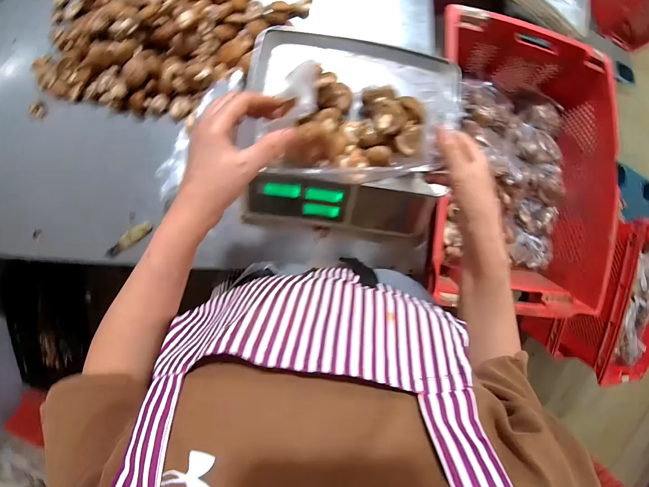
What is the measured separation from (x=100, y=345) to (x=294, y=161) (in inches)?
12.62

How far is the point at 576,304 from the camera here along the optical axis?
1.825 ft

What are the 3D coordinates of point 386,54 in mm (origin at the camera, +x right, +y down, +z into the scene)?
(98, -304, 478)

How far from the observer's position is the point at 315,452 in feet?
0.589

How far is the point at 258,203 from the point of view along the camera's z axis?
1.881ft

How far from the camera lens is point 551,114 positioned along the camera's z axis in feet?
2.346

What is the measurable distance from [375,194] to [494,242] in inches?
9.13

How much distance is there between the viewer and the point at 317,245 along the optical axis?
632 mm

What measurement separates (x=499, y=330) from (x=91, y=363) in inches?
18.51

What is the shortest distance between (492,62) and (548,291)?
56.6 centimetres

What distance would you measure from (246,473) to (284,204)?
0.456m

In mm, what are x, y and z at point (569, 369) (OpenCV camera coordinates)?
(1642, 832, 1717)

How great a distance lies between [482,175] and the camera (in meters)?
0.335

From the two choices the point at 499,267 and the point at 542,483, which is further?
the point at 499,267

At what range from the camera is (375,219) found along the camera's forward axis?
1.908ft

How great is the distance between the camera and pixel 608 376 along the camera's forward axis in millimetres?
834

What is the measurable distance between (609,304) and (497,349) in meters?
0.975

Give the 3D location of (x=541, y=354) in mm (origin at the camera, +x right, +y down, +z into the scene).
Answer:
(1302, 656, 1648)

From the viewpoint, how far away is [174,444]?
0.179 m
